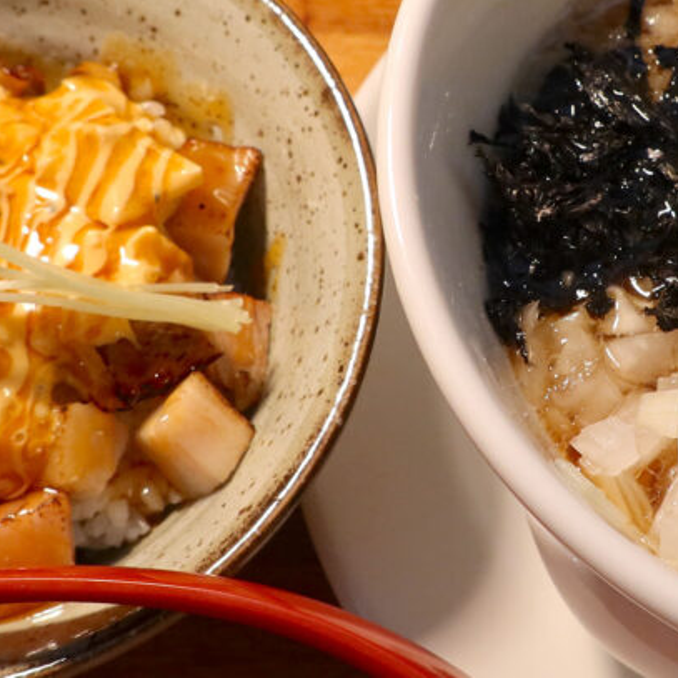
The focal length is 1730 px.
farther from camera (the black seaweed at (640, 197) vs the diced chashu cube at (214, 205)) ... The diced chashu cube
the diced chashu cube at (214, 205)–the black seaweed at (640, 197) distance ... 101 mm
